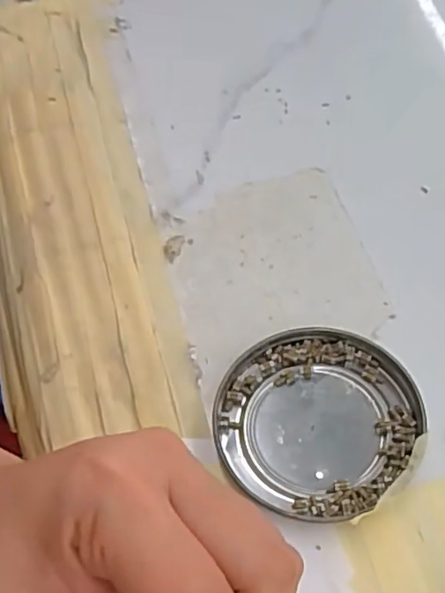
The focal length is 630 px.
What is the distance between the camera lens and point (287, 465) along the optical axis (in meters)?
0.23

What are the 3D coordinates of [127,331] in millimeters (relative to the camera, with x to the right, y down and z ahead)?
(-38, 17, 267)

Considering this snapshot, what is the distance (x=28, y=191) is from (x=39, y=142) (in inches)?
1.13

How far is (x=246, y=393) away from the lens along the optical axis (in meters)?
0.25

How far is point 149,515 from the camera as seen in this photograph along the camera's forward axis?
140 mm

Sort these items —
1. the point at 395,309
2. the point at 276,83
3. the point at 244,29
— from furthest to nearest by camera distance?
the point at 244,29
the point at 276,83
the point at 395,309

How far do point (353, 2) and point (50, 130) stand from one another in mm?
185

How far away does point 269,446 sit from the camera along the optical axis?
0.24 m

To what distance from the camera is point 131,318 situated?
0.27 m

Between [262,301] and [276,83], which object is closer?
[262,301]

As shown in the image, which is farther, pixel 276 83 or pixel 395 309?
pixel 276 83

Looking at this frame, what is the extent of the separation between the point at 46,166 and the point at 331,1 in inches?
7.64

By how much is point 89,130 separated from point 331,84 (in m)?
0.12

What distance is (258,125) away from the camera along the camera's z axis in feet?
1.13

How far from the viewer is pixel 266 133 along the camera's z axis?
0.34m

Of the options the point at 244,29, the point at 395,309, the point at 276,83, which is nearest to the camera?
the point at 395,309

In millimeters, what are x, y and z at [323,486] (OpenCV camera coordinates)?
(38, 72, 224)

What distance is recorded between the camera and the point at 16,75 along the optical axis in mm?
369

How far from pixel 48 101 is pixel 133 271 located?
110mm

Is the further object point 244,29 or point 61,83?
point 244,29

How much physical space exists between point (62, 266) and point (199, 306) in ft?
0.20

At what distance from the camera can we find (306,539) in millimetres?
213

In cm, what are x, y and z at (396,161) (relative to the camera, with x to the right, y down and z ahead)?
(8.5, -6.1, 32.2)
